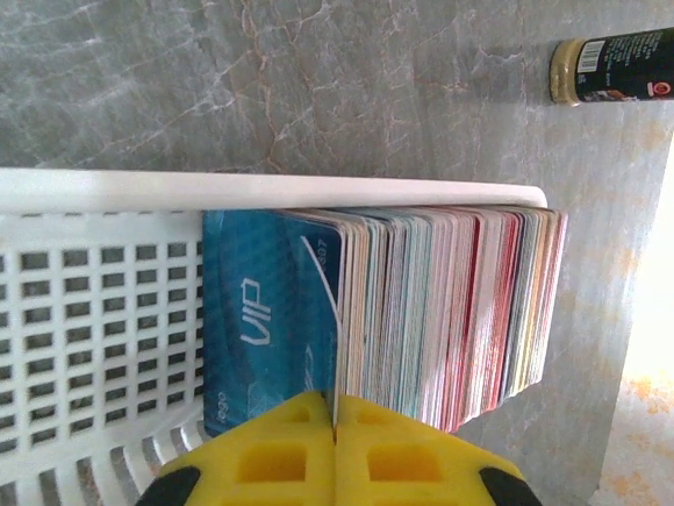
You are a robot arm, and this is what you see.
### How far away from the viewer does point (339, 68) sit?
17.1 centimetres.

### Okay, the credit cards seen at (450, 308) versus point (662, 31): which one's closer to the camera?
The credit cards seen at (450, 308).

### What distance separates point (450, 392) from the camera?
16.5 centimetres.

### If you stretched a string from point (117, 293) straight to point (662, 31), how long would it be?
28.5 centimetres.

### distance camera point (117, 293)
13.3 centimetres.

### For this image, determine the depth of point (129, 240).
13.2 centimetres.

### Could you work out the distance between point (244, 41) and the credit cards seen at (450, 308)?
11.0 centimetres.

